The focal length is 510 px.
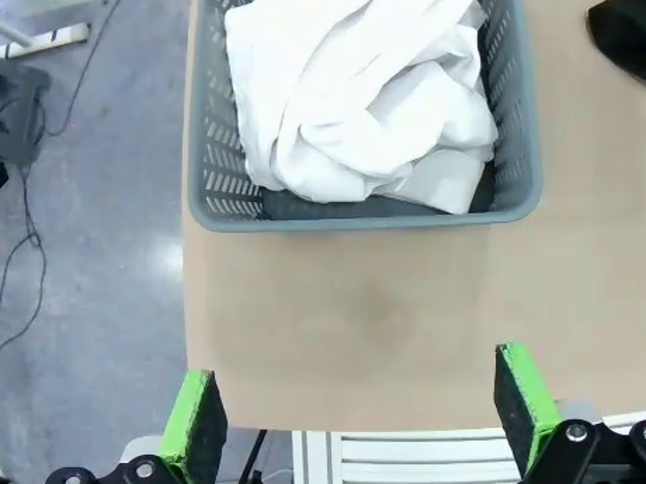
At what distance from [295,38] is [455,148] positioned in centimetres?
14.1

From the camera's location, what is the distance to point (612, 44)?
1.232 ft

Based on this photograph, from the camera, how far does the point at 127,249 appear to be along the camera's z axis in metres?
1.450

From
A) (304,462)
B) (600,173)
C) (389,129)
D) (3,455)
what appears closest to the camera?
(389,129)

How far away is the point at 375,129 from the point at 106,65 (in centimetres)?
147.6

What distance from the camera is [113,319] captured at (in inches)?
57.50

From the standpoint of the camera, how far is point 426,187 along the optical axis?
1.275 ft

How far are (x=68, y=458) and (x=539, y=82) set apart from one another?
1.791 meters

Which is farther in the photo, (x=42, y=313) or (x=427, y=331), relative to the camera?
(x=42, y=313)

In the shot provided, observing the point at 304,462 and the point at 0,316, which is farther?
the point at 0,316

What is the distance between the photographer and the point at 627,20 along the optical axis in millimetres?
356

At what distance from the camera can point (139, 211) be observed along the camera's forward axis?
144.3 cm

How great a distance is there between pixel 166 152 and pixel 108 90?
32.2 centimetres

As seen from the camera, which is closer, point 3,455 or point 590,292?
point 590,292

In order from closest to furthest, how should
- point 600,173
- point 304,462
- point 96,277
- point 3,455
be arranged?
point 600,173 < point 304,462 < point 96,277 < point 3,455

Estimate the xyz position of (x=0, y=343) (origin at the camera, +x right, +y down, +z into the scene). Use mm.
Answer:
(-1184, 380, 1574)

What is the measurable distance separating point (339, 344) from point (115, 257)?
1.210 m

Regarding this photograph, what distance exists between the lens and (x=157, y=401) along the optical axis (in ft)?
4.686

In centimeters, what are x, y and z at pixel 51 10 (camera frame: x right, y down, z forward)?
(-102.4, -83.1, 155.1)

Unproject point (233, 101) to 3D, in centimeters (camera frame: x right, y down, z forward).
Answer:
(-7.2, -11.0, 38.7)

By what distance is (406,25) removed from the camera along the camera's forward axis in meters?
0.305

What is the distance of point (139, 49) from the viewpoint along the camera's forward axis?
57.52 inches

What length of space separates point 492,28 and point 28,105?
163.3 centimetres
